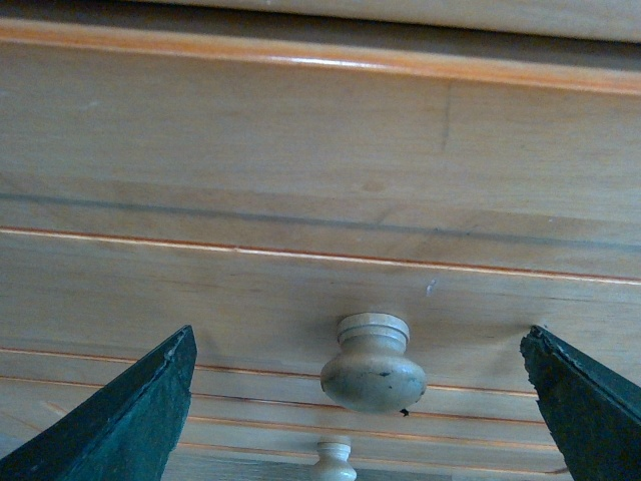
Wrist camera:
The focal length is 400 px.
| 3D dist the spot at (255, 174) to the drawer located at (250, 280) | 30 mm. |
| the round knob located at (373, 362) camera range | 87 mm. |
| straight-line distance the spot at (484, 236) to the round knob located at (373, 362) | 36 mm. |
| the spot at (611, 190) z distance from camera | 62 mm. |
| 3D distance between the spot at (611, 190) and the spot at (581, 222) | 8 mm. |
